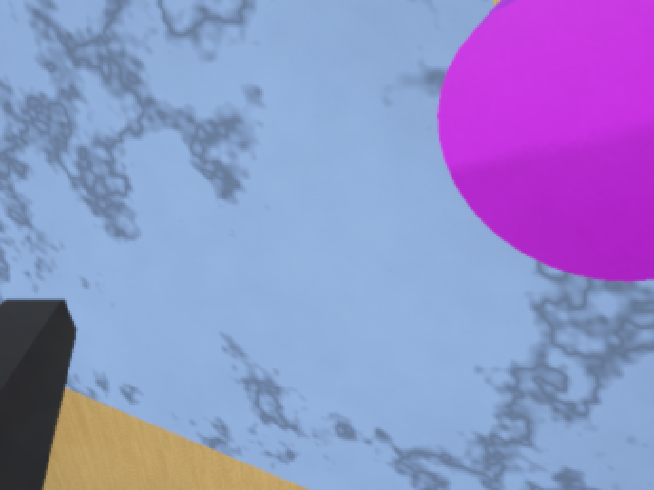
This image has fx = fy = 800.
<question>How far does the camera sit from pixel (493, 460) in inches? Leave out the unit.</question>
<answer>13.0</answer>
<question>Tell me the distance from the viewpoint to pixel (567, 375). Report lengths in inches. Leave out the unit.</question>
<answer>11.2</answer>
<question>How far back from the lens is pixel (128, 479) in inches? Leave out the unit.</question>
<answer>108.2</answer>
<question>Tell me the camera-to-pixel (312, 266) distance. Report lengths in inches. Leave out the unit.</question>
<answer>12.3</answer>
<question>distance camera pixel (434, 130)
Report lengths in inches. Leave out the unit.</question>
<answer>9.8</answer>
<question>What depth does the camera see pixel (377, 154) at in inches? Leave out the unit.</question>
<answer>10.5</answer>
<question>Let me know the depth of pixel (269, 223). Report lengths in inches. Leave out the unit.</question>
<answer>12.2</answer>
